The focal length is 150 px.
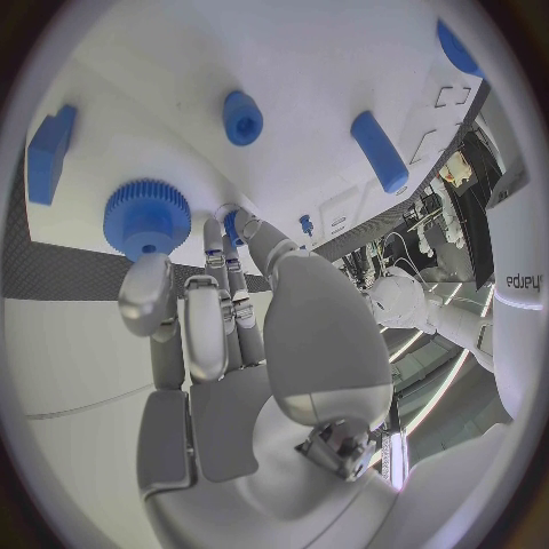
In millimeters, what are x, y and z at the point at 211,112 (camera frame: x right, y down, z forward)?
(-23, -52, 46)

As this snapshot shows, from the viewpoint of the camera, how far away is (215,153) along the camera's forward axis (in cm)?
6.2

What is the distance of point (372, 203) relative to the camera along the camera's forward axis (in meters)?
0.203

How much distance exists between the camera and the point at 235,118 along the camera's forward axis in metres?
0.038

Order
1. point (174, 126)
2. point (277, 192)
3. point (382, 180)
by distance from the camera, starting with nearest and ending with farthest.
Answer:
point (174, 126)
point (382, 180)
point (277, 192)

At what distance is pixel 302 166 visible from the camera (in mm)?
96

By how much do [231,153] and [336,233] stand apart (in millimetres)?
263

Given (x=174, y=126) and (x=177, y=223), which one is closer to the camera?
(x=174, y=126)

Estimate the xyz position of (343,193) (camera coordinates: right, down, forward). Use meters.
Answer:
(0.087, -0.075, 0.158)

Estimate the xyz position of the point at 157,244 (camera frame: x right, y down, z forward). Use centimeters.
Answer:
(-7.2, -1.6, 8.3)

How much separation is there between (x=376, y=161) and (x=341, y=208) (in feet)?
0.420

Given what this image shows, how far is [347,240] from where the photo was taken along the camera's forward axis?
1.307 feet

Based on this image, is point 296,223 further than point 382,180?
Yes

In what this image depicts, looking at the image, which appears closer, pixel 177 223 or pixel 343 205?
pixel 177 223

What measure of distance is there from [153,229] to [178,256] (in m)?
0.085

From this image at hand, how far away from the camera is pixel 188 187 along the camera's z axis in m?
0.085

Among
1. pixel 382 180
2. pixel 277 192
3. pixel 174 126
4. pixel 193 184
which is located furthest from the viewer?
pixel 277 192

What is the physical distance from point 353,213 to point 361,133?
0.172 metres

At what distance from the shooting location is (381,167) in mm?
62

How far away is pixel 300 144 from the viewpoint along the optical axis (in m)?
0.077

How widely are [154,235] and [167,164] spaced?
3.4cm

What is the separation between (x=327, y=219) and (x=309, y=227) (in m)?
0.037

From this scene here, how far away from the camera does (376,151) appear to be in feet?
0.200
